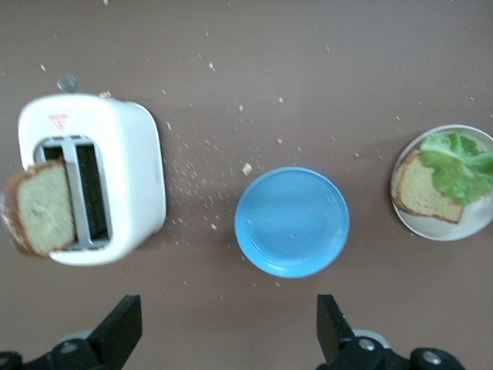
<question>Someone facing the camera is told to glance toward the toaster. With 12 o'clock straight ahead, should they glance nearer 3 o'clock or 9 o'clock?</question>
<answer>3 o'clock</answer>
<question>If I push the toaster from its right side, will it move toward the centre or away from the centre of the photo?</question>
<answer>Away from the centre</answer>
